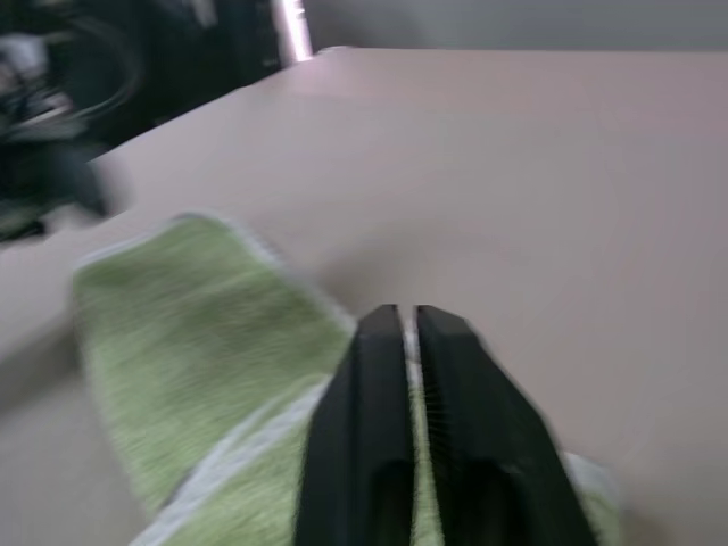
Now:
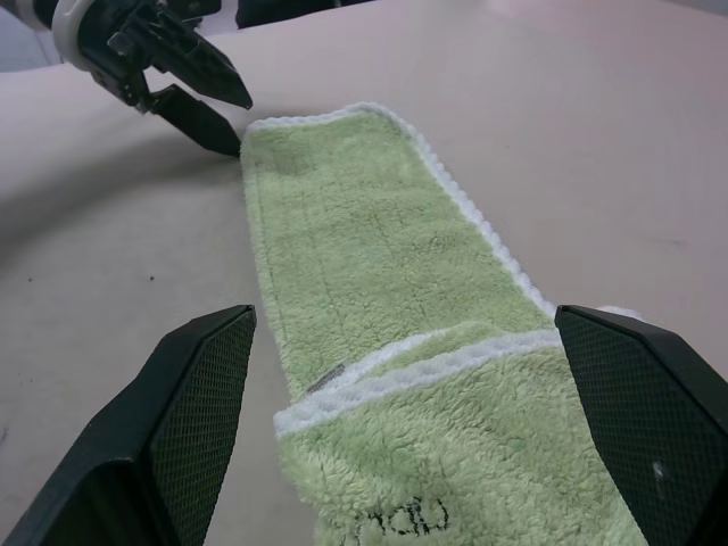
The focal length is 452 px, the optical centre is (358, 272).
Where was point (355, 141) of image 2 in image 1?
[179, 249]
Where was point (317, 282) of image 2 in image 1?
[160, 396]
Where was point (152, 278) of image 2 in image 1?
out of view
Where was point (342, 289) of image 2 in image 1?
[185, 393]
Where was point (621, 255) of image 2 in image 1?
[430, 269]
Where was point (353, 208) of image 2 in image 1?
[185, 312]
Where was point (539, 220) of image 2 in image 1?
[358, 263]
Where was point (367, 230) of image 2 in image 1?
[201, 328]
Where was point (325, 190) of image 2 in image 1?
[157, 304]
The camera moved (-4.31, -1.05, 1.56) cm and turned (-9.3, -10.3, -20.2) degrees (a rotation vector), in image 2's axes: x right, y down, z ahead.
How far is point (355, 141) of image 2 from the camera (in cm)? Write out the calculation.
In image 1: (179, 249)
Lens distortion: small
With the camera's turn undone = (179, 249) rotated by (9.3, 10.3, 20.2) degrees = (293, 133)
Parallax in x = 293 - 355 = -62 px
Pixels from centre = 293 - 358 = -65 px
Depth = (focal length × move right - pixels from centre × move ahead) / parallax = (452 × (-4.31) - (-65) × 1.56) / (-62) = (-1948.12 - (-101.4)) / (-62) = -1846.72 / (-62) = 29.8 cm
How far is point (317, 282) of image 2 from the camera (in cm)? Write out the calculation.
In image 1: (160, 396)
Lens distortion: small
With the camera's turn undone = (160, 396) rotated by (9.3, 10.3, 20.2) degrees = (237, 260)
Parallax in x = 237 - 317 = -80 px
Pixels from centre = 237 - 358 = -121 px
Depth = (focal length × move right - pixels from centre × move ahead) / parallax = (452 × (-4.31) - (-121) × 1.56) / (-80) = (-1948.12 - (-188.76)) / (-80) = -1759.36 / (-80) = 22.0 cm
